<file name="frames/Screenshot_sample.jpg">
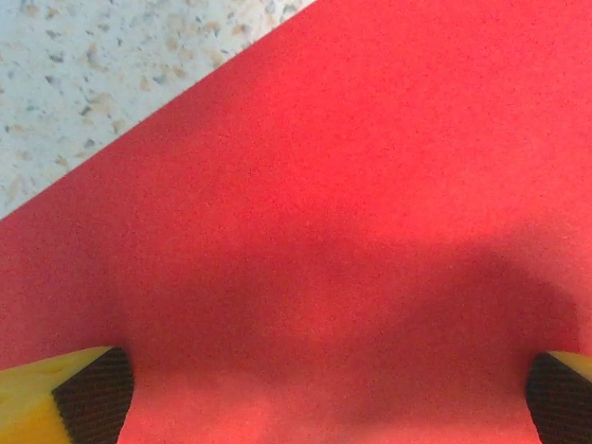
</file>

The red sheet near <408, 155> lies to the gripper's right.
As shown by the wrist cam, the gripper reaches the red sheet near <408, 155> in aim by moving up.
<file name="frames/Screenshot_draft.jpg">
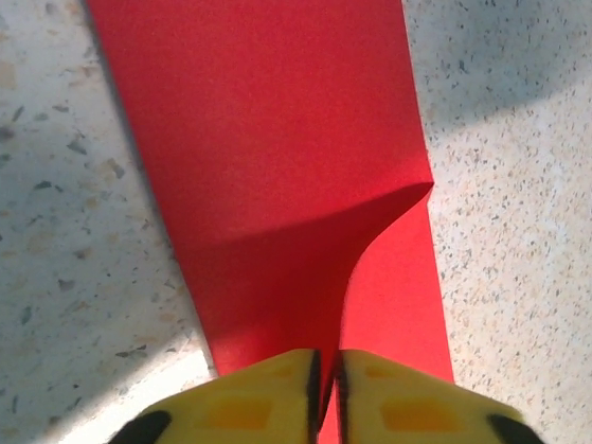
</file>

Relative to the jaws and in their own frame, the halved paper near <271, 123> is 1 inch to the left, 2 inches up and 2 inches forward.
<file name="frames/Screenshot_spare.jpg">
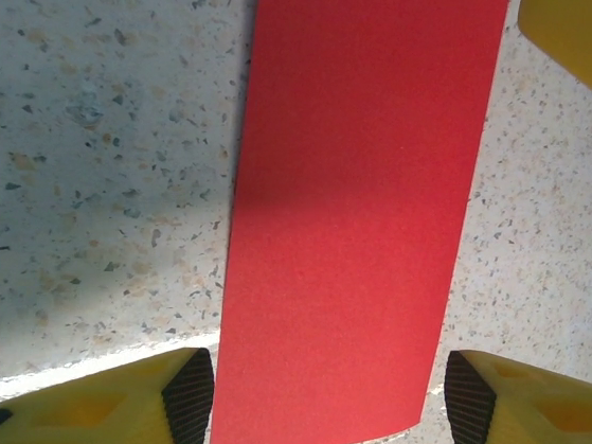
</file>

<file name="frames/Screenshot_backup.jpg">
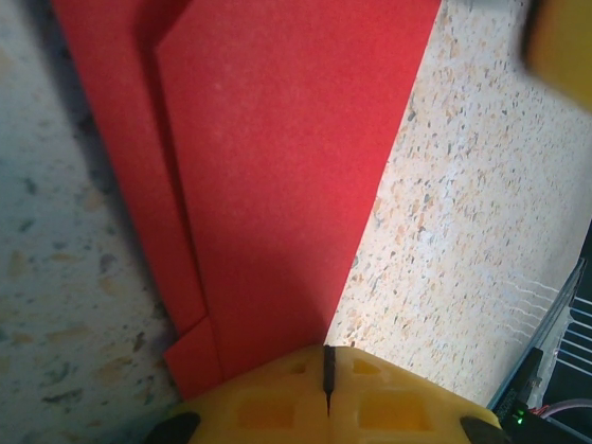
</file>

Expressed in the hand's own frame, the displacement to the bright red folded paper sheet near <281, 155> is 0 inches to the left, 2 inches up and 0 inches back.
